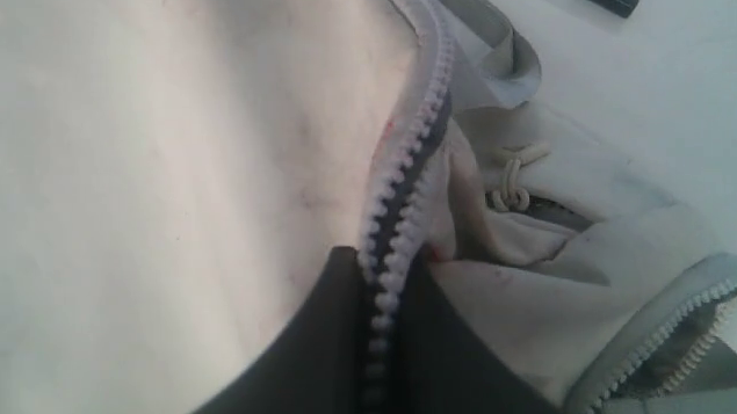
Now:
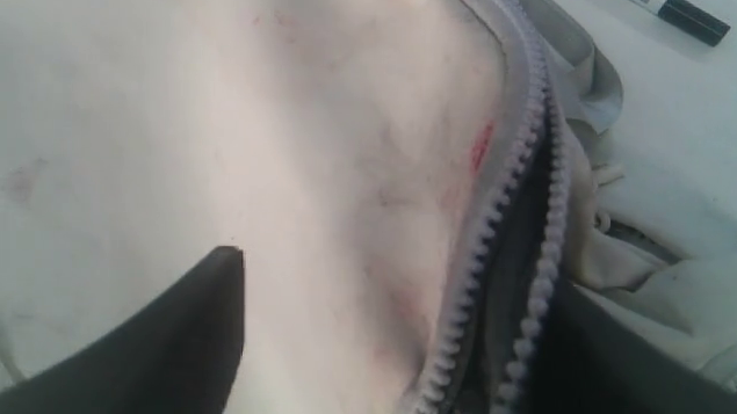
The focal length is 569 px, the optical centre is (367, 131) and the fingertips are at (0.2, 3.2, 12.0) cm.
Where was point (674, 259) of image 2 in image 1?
[587, 224]
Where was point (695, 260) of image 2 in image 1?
[607, 221]
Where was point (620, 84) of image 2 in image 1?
[538, 60]
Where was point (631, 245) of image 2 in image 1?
[541, 220]
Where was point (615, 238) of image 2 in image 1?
[527, 215]
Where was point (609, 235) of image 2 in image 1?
[524, 213]
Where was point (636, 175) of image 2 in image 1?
[557, 147]
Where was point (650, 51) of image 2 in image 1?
[568, 25]
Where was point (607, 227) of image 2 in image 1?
[526, 204]
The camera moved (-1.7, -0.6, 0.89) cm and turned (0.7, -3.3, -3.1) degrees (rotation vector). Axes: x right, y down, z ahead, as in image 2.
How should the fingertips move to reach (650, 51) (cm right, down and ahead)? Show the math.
Same point in image 1: (568, 25)
Lens distortion: small
Without the rotation = (568, 25) rotated by (-0.7, 3.3, 3.1) degrees = (611, 42)
Disparity in x = 611 − 650 = -39 px
Pixels from centre = 611 − 367 = 244 px
Depth = (focal length × move right − pixels from centre × move ahead) ÷ disparity = (569 × (-1.7) − 244 × 0.89) ÷ (-39) = (-967.3 − 217.16) ÷ (-39) = -1184.46 ÷ (-39) = 30.4 cm
Right of the camera ≈ 14.9 cm
Down from the camera ≈ -4.2 cm
From the fingertips = (right, down, depth) − fingertips = (14.9, -4.2, 30.4) − (0.2, 3.2, 12.0) = (14.7, -7.4, 18.4) cm
Between the fingers? no
